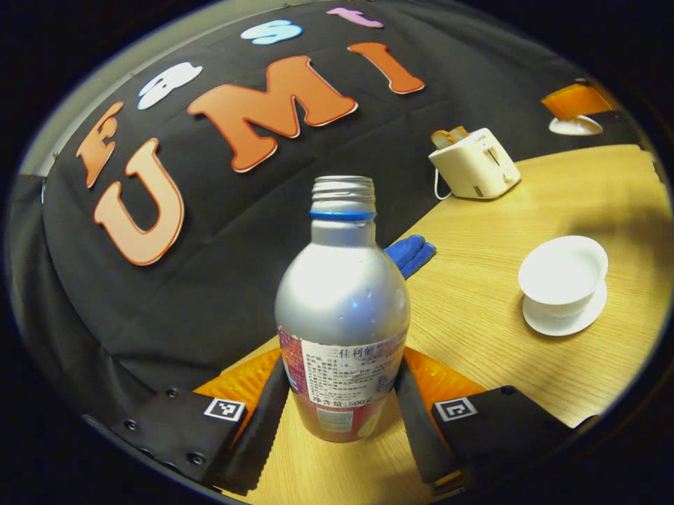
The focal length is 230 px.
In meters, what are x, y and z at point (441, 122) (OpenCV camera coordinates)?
(0.311, -0.444, 0.512)

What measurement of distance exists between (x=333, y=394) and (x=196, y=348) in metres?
0.506

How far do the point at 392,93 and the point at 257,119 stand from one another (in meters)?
0.375

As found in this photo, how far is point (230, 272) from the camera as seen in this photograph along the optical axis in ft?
1.353

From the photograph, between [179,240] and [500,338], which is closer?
[500,338]

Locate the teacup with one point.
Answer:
(562, 275)

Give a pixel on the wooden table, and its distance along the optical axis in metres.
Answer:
(491, 315), 0.165 metres

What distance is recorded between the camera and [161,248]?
352 mm

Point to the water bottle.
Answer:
(342,308)

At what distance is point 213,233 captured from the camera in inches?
15.27

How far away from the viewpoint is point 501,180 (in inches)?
12.42

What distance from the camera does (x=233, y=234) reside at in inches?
15.77

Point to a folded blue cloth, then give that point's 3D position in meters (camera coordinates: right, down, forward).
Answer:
(410, 254), at (0.117, 0.003, 0.344)

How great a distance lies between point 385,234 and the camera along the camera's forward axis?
500mm

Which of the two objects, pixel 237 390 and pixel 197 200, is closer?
pixel 237 390

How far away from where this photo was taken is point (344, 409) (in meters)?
0.083

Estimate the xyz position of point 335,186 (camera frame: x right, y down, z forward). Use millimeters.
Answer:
(-1, -27, 77)

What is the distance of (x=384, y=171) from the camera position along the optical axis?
46.4 centimetres

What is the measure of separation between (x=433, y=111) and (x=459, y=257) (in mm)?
545

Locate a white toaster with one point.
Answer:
(476, 165)

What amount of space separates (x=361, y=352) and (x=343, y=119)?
19.80 inches

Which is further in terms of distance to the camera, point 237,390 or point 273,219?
point 273,219
